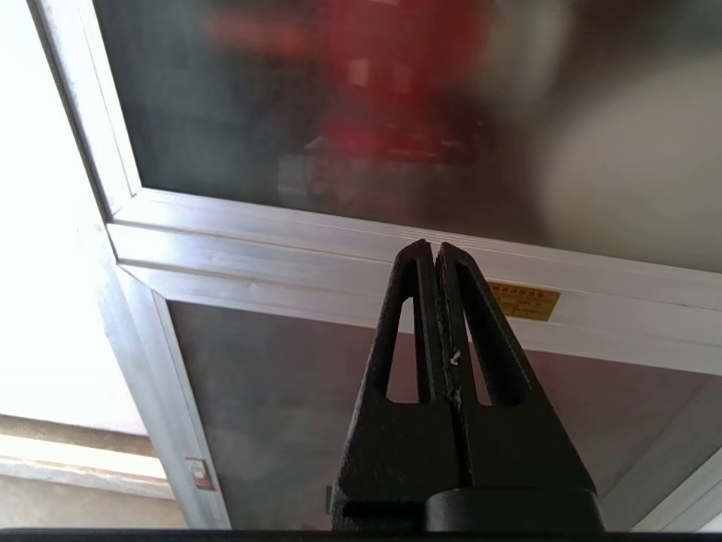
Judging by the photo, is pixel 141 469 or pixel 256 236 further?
pixel 141 469

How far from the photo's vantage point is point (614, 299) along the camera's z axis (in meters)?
0.356

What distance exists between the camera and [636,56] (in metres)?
0.259

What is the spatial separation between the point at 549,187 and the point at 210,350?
33.6cm

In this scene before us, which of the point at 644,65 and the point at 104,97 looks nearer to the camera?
the point at 644,65

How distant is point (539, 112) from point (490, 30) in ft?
0.184

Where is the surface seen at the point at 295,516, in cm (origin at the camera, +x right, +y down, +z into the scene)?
(-9.4, 35.3, 70.9)

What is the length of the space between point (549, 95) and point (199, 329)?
0.347 meters

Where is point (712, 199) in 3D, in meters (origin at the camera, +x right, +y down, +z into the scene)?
(0.234, -0.048, 0.309)

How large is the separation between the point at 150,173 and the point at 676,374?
0.451m

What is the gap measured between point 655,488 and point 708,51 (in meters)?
0.487

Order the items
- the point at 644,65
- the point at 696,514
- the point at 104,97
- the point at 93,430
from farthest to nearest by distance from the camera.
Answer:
the point at 93,430, the point at 696,514, the point at 104,97, the point at 644,65

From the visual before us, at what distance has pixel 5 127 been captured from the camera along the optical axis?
610 millimetres

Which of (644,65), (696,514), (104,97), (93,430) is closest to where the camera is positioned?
(644,65)

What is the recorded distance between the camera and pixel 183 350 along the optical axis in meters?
0.478

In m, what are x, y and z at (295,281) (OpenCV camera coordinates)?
(-0.053, 0.008, 0.395)

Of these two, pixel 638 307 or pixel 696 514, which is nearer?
pixel 638 307

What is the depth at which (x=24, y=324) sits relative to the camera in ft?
2.841

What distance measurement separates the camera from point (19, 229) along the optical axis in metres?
0.720

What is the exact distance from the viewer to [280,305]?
0.413 metres

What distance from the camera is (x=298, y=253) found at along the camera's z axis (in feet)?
1.236

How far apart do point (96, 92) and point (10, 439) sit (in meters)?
1.087

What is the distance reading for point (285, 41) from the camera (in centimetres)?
28.1
